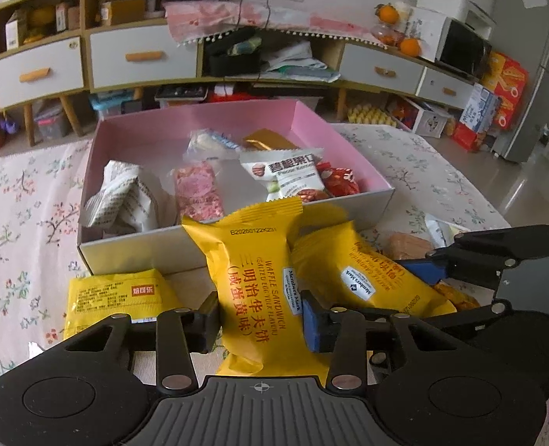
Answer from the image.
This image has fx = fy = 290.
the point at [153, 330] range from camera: 8.6 centimeters.
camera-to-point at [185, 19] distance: 71.7 centimeters.
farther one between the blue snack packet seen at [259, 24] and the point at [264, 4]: Not in view.
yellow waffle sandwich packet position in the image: [254, 270]
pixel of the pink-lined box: [200, 119]
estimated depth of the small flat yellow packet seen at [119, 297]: 15.5 centimeters.
